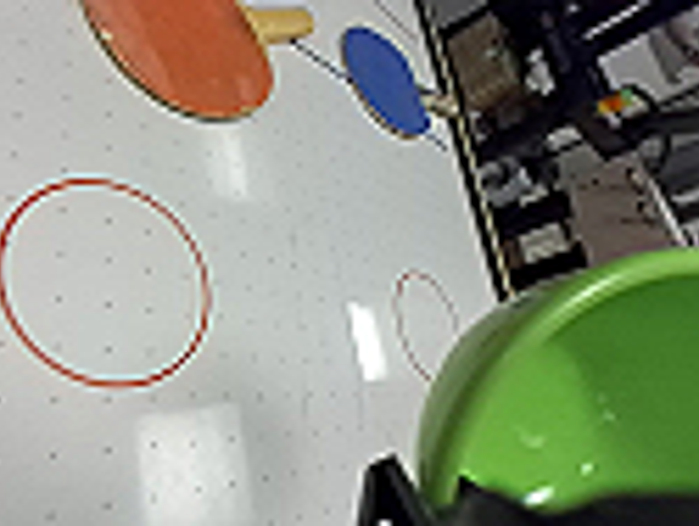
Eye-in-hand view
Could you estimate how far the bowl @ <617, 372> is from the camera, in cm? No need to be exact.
About 16cm
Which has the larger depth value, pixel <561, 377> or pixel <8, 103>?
Pixel <8, 103>
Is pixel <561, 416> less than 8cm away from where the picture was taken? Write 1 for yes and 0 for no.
0
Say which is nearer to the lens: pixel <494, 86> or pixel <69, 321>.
Pixel <69, 321>
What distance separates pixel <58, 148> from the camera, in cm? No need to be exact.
About 28cm
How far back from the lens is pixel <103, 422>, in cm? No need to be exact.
About 25cm
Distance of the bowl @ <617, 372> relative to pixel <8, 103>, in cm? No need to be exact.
About 31cm
